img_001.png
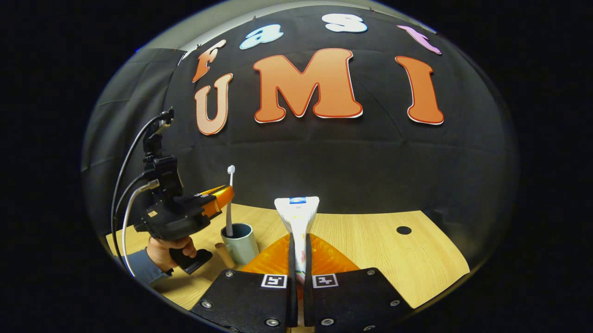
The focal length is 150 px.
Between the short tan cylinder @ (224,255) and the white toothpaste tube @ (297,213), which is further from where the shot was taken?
the short tan cylinder
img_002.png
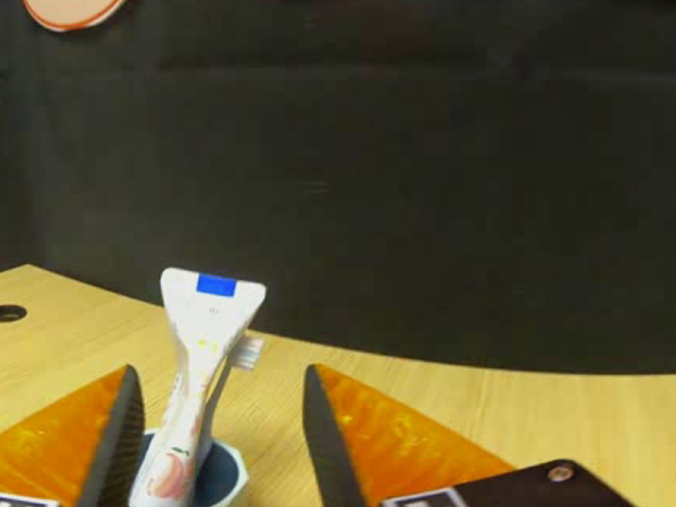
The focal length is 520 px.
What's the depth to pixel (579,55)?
0.309m
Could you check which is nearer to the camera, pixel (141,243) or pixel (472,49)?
pixel (472,49)
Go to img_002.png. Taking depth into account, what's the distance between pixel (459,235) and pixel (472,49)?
0.164m
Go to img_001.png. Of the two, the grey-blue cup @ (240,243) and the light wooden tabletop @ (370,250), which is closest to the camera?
the grey-blue cup
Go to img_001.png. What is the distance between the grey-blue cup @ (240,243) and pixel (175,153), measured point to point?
0.851m
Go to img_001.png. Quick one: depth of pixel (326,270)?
0.073m
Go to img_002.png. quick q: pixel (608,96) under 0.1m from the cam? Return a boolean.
false
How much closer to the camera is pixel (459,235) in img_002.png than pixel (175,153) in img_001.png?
0.290m
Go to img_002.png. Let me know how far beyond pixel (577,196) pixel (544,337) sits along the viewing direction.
0.059m
